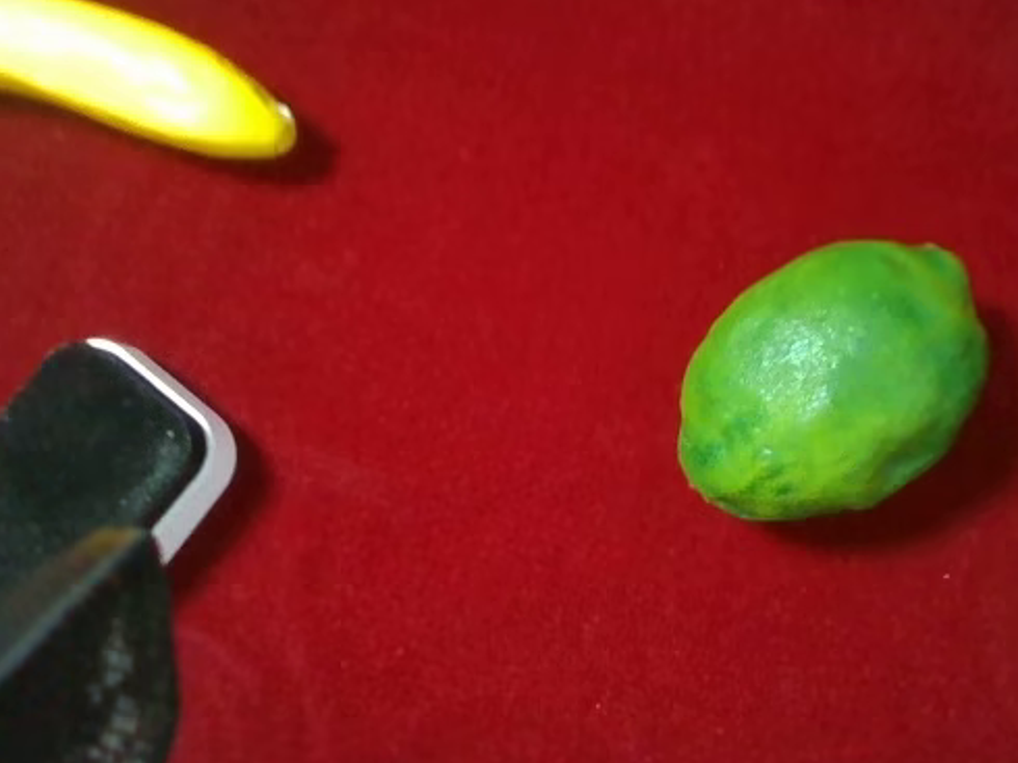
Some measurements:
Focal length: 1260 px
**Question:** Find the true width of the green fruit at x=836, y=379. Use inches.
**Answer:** about 2.9 in

